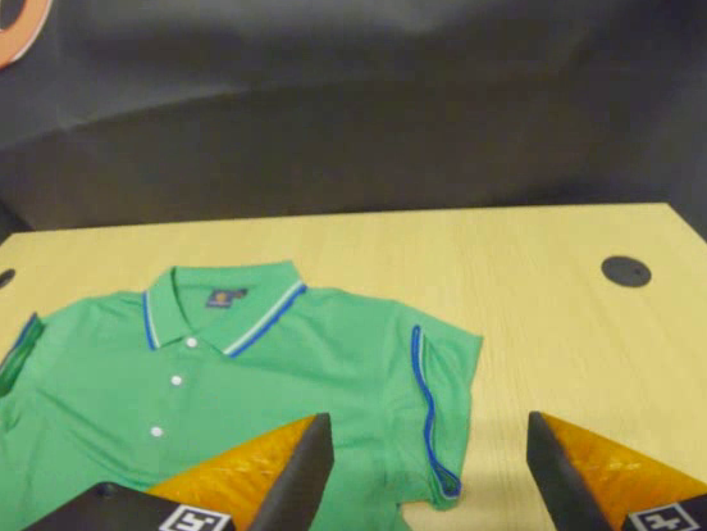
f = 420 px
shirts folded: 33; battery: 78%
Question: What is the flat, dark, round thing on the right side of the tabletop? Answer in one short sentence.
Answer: It looks like a cable hole cover set into the table.

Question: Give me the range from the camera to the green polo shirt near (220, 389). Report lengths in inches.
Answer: 11.8 inches

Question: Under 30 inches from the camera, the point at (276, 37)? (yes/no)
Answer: Yes

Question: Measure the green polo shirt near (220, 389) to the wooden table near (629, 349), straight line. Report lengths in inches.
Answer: 13.0 inches

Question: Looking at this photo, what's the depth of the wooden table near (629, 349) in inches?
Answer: 10.9 inches

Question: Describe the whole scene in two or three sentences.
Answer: A green polo shirt with blue and white trim is laid out on a light wooden table. Two gripper fingers with orange and black parts reach in from the bottom of the view. Behind the table is a dark, plain backdrop.

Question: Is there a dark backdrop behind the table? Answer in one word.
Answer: Yes

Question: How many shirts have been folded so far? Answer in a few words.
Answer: 33 shirts

